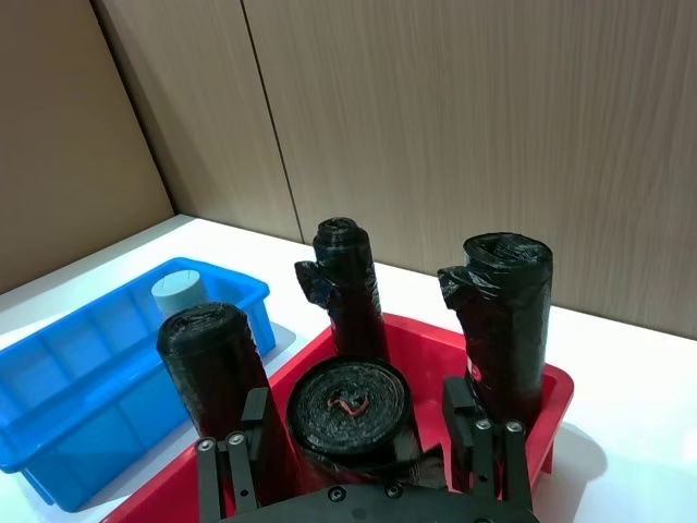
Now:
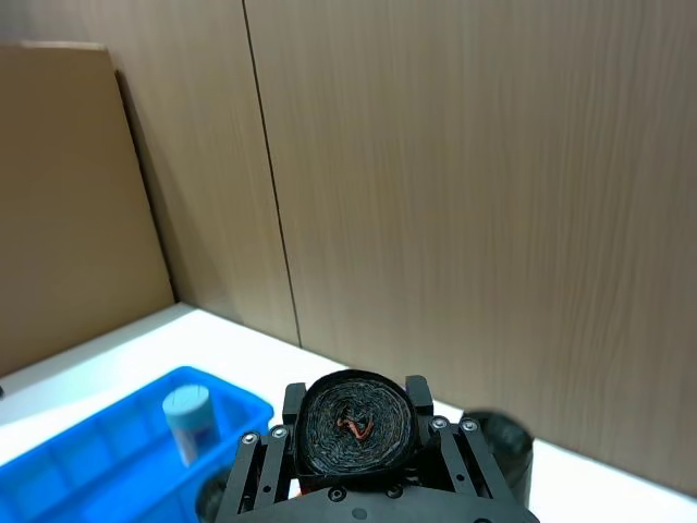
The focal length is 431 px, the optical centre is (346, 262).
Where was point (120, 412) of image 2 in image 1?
[111, 304]
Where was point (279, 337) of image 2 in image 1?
[281, 236]
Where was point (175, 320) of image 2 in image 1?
[175, 230]
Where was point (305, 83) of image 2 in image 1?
out of view
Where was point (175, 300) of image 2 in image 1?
[175, 212]
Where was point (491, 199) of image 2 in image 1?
[501, 16]
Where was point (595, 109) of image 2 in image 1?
out of view
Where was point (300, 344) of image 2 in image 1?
[302, 241]
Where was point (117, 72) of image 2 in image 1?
out of view
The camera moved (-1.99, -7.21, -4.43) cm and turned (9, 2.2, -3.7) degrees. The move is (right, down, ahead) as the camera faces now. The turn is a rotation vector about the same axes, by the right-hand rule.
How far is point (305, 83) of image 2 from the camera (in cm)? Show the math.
Match in image 1: out of view, so can't triangulate
Depth by eye ≈ 51.8 cm
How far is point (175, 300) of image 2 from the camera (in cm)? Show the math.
Match in image 1: (175, 212)
Lens distortion: small
With the camera's turn undone = (175, 212) rotated by (-9, -2.2, 3.7) degrees = (158, 268)
Shift in y = 268 − 300 = -32 px
Pixels from centre = 268 − 262 = 6 px
Depth = (focal length × move down − pixels from centre × move ahead) ÷ shift = (431 × (-7.21) − 6 × (-4.43)) ÷ (-32) = (-3107.51 − (-26.58)) ÷ (-32) = -3080.93 ÷ (-32) = 96.3 cm
